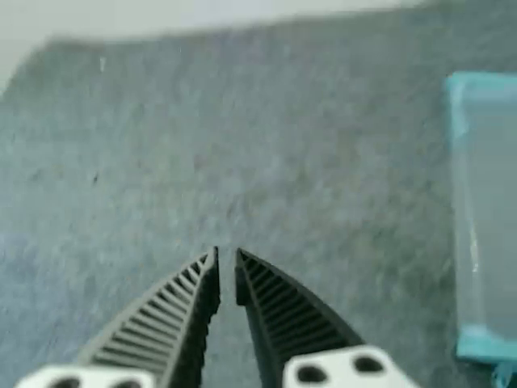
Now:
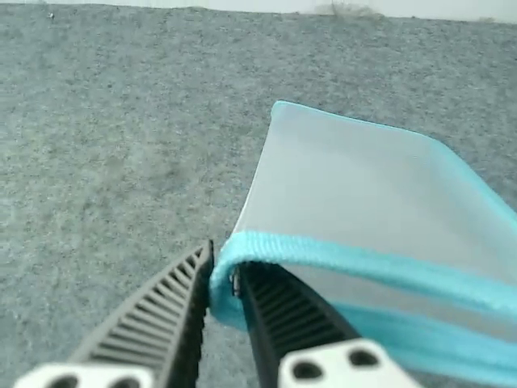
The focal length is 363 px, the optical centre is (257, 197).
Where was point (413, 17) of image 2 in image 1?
out of view
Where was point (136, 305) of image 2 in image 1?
on the gripper
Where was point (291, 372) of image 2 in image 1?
on the gripper
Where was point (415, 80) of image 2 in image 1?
out of view
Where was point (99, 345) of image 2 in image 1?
on the gripper
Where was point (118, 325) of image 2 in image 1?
on the gripper
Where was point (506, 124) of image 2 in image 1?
out of view
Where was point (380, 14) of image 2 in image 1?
out of view
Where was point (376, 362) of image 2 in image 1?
on the gripper
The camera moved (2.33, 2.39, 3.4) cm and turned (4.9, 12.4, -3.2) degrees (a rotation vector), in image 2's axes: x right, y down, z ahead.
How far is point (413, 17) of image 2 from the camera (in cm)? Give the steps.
In image 1: out of view, so can't triangulate
Estimated depth ≈ 34.3 cm
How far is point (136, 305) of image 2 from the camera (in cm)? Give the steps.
In image 1: it moves with the camera, so can't triangulate
Estimated depth ≈ 9.4 cm
